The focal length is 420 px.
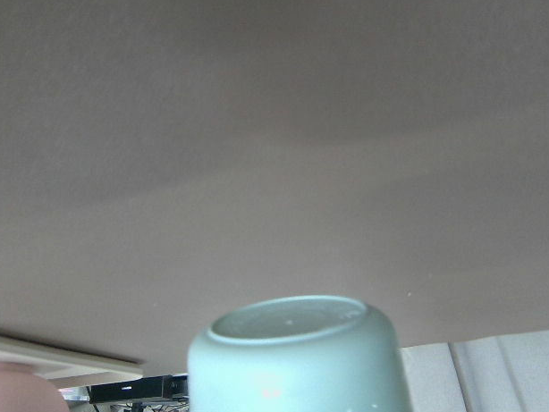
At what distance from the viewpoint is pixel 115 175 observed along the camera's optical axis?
14.3 centimetres

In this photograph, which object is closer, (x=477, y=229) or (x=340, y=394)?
(x=340, y=394)

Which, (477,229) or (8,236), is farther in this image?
(477,229)

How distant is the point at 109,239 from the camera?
0.614 feet

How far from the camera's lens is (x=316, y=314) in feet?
0.592

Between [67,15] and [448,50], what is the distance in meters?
0.088

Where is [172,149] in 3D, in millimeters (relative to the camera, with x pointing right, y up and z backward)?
(-32, 18, -131)

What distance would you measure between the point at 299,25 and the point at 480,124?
7.2 centimetres

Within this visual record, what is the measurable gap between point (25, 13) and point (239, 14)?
0.044m

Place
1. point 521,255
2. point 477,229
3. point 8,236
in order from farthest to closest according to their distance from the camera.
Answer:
1. point 521,255
2. point 477,229
3. point 8,236

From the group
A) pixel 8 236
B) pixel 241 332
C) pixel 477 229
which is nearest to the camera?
pixel 241 332

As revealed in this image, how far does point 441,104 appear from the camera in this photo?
121 mm

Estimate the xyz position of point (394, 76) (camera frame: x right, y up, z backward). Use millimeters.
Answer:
(32, 34, -109)

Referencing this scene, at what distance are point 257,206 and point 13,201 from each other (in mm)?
90

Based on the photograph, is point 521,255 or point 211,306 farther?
point 211,306

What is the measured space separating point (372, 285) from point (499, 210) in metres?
0.109

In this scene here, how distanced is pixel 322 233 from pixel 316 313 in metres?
0.037

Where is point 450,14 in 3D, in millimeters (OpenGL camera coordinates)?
(39, 43, -93)

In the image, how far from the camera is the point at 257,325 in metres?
0.155

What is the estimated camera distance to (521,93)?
0.119m

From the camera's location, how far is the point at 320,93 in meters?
0.113

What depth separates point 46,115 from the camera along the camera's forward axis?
11.4 centimetres

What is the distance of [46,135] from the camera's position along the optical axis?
0.121m
